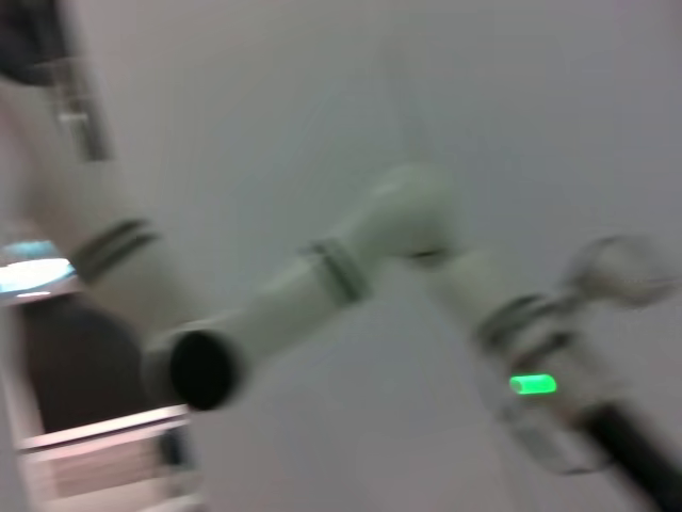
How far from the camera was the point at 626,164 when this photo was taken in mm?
843

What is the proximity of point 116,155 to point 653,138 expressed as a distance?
707 millimetres

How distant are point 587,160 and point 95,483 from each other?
4510mm

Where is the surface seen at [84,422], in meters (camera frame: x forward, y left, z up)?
(5.175, 2.089, -1.310)

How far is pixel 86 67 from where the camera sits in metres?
0.884

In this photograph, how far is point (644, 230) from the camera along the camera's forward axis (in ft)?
2.734

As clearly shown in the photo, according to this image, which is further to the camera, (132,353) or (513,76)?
(132,353)

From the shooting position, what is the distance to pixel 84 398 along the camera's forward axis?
517.7 centimetres

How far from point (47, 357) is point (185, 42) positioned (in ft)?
16.203

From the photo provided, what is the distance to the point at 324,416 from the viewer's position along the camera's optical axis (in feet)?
2.743

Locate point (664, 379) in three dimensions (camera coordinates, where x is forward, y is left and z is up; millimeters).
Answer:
(813, -395, -151)

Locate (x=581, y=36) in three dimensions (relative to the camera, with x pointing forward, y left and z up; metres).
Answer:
(0.859, -0.308, 0.291)

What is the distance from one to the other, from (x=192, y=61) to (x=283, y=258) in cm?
29.6

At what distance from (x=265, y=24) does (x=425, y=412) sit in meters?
0.558

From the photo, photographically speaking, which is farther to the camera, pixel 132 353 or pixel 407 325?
pixel 132 353

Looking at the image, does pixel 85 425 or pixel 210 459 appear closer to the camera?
pixel 210 459

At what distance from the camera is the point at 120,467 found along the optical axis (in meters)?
4.685

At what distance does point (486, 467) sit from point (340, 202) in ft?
1.269

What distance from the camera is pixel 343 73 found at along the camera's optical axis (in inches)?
34.34

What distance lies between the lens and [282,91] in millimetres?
874

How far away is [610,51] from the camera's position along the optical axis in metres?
0.856
